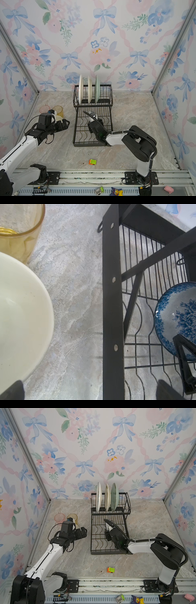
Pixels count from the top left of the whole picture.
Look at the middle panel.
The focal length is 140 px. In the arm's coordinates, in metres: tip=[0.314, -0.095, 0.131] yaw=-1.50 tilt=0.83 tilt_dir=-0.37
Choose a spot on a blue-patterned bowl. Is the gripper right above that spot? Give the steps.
Blue-patterned bowl: at (192, 315)
Spot straight below the gripper: (54, 367)
Error right in the picture ≈ 0.217 m
Error up in the picture ≈ 0.076 m
Picture right, in the arm's axes = (cos(yaw), sin(yaw)) = (cos(-1.50), sin(-1.50)) = (0.071, -0.997)
Picture up, in the arm's axes = (-sin(yaw), cos(yaw)) = (0.997, 0.071)
Move = error right × picture right + error up × picture up = 0.217 × (0.071, -0.997) + 0.076 × (0.997, 0.071) = (0.091, -0.211) m
Goal = tip + move = (0.314, -0.095) + (0.091, -0.211) = (0.405, -0.306) m
Length of the move = √(0.091² + (-0.211)²) = 0.230 m
Lined up (within 0.02 m)? 0.230 ≥ 0.02, so no
